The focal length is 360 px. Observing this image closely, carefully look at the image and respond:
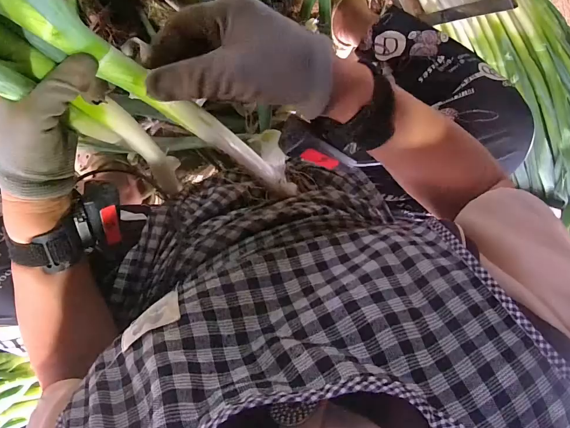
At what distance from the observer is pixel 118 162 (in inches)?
23.17

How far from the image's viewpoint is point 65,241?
24.1 centimetres

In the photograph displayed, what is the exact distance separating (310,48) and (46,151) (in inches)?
7.50

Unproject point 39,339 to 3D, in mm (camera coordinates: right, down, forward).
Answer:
(-208, 118, 250)

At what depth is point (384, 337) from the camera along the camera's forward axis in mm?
176

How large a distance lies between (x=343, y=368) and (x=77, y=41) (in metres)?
0.236

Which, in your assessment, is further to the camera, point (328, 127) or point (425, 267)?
point (328, 127)

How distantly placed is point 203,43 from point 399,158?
0.178m

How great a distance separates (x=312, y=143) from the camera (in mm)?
287

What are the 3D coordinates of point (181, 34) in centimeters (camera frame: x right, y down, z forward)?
(-6.4, -12.2, 21.4)

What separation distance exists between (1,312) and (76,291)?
3.47 inches

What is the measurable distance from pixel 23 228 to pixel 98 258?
3.36 inches

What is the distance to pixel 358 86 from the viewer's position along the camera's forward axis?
23.4 centimetres

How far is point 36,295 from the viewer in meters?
0.238

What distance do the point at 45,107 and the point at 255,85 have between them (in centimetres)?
13.4

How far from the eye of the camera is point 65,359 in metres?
0.264

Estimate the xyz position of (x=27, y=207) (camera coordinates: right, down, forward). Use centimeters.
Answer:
(-18.6, -0.3, 21.2)

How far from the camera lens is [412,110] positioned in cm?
25.8

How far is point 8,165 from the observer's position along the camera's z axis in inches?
7.41
